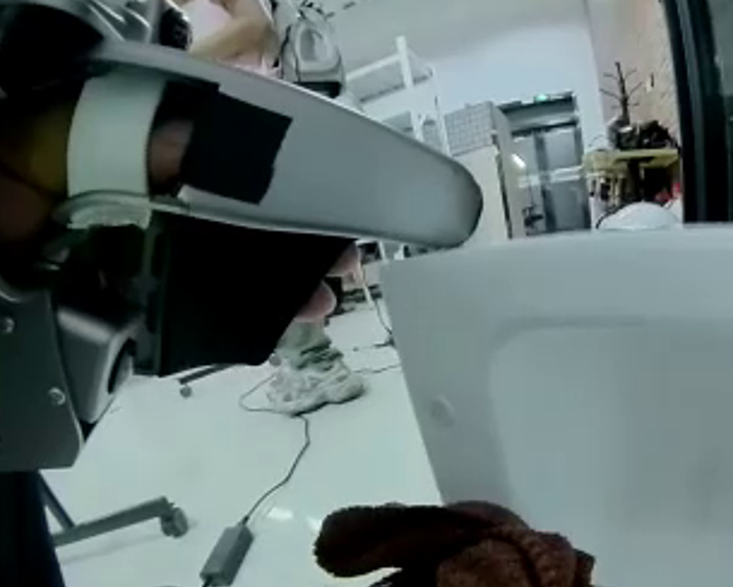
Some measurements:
The surface at (234, 580) has a depth from the camera of 482 millimetres.
Of the surface at (239, 395) and the surface at (282, 446), the more distant from the viewpoint is the surface at (239, 395).
The surface at (383, 439) sits 801 millimetres from the camera.
Relative to the camera, the surface at (383, 414) sits at a depth of 930 millimetres.
